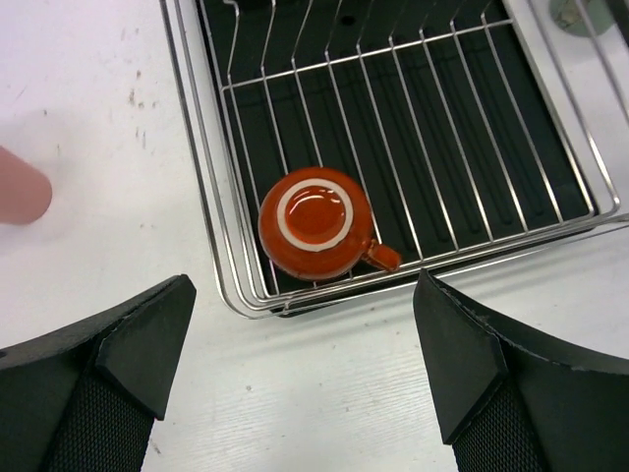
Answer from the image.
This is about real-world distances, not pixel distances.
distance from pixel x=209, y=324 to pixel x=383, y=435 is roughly 18.6 cm
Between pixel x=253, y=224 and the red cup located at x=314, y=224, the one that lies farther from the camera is pixel x=253, y=224.
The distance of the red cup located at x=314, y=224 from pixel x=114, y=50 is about 34.3 cm.
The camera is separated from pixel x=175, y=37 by 42.2 cm.
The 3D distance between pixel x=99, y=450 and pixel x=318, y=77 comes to 36.1 cm.
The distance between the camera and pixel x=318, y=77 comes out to 37.9 cm.
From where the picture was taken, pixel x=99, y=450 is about 9.0 cm away.
